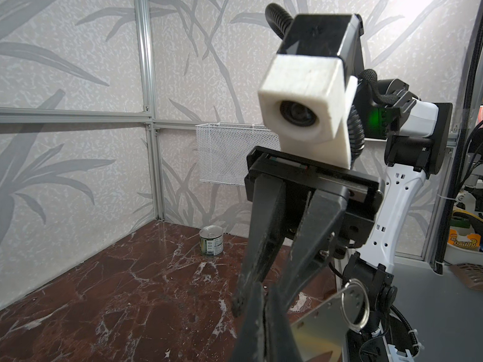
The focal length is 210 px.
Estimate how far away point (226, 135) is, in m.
0.751
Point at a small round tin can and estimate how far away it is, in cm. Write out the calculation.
Position in the image: (212, 232)
Edges: (200, 240), (222, 240)
Span in pixels = 222 − 200 = 22 px
Actual span ≈ 6.8 cm
Depth = focal length × actual span / span in pixels = 210 × 6.8 / 22 = 64.9 cm
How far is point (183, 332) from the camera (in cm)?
42.1
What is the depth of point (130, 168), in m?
0.776
